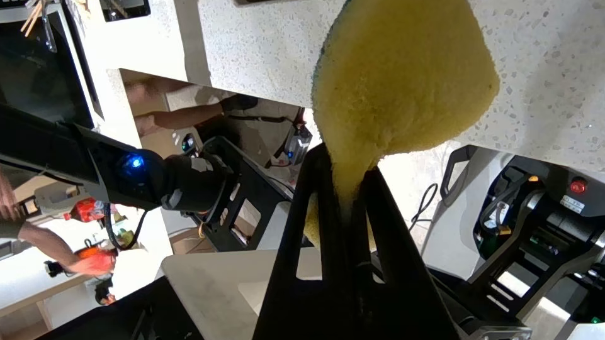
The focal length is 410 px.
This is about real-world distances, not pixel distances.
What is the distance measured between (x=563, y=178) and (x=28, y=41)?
1.420 meters

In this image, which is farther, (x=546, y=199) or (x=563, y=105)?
(x=546, y=199)

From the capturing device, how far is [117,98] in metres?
1.217

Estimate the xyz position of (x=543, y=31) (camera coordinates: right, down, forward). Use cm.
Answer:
(12.3, -7.0, 20.7)

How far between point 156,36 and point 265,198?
35.0 cm

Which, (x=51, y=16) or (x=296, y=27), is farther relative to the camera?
(x=51, y=16)

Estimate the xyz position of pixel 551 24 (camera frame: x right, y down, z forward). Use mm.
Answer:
(124, -73, 203)

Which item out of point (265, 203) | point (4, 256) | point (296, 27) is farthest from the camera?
point (4, 256)

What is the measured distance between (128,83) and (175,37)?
646 millimetres

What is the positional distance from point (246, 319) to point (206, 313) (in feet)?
0.097

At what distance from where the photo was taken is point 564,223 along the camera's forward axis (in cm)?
87.2

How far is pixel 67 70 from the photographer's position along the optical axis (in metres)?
1.251

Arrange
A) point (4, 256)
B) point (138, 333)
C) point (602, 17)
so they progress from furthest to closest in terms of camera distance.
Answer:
point (4, 256) → point (138, 333) → point (602, 17)

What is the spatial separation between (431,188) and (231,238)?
2.348 ft

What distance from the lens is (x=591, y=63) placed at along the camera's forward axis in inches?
7.67

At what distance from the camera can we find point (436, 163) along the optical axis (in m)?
1.173

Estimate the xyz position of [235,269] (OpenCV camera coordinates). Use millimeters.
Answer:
(-57, 83, 340)

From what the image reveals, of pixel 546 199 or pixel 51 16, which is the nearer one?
pixel 546 199

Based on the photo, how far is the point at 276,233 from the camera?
546 mm

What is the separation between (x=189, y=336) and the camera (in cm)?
25.8

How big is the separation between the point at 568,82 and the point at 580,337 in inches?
36.56

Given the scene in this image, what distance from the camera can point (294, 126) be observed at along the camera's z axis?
2.044 m

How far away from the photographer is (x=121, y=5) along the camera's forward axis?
0.782 meters
